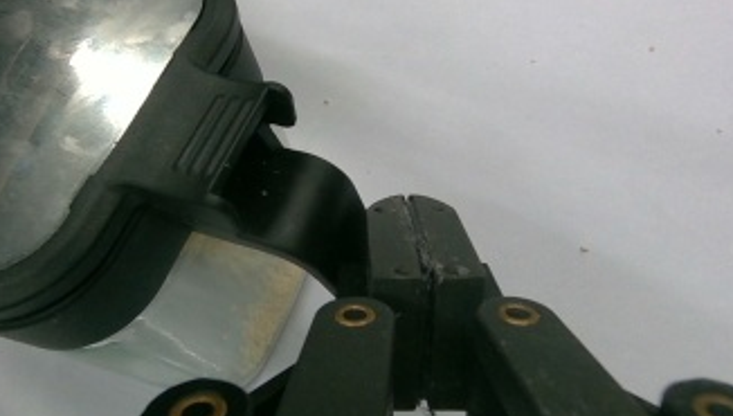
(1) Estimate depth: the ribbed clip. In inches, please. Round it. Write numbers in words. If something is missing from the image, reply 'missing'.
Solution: three inches
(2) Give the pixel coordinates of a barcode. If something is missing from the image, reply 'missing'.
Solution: missing
